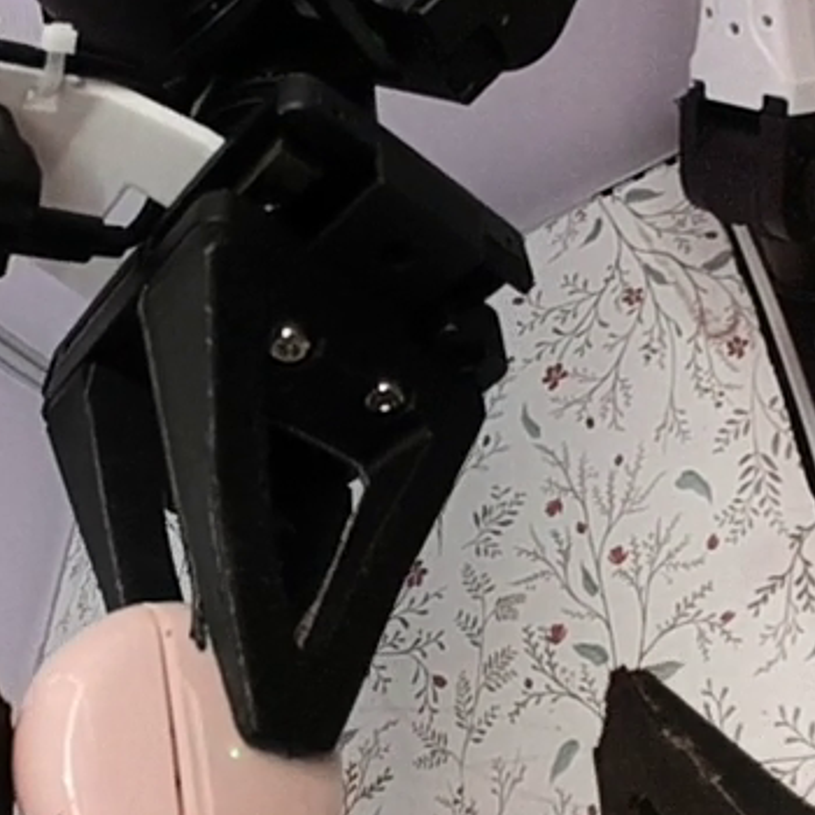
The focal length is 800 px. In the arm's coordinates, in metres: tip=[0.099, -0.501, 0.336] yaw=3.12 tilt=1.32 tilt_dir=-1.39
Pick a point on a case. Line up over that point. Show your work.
Case: pixel (161, 762)
Going straight down, the gripper lands at: (339, 731)
Offset right in the image ≈ -0.015 m
Offset up in the image ≈ -0.006 m
Image right, in the arm's axes = (cos(yaw), sin(yaw)) = (cos(3.12), sin(3.12)) = (-1.000, 0.022)
Image up, in the arm's axes = (-sin(yaw), cos(yaw)) = (-0.022, -1.000)
Move = offset right × image right + offset up × image up = -0.015 × (-1.000, 0.022) + (-0.006) × (-0.022, -1.000) = (0.015, 0.006) m
New position = tip + move = (0.099, -0.501) + (0.015, 0.006) = (0.114, -0.495) m
Distance to move = √(0.015² + 0.006²) = 0.016 m
Lined up before moving (within 0.02 m)? 0.016 < 0.02, so yes
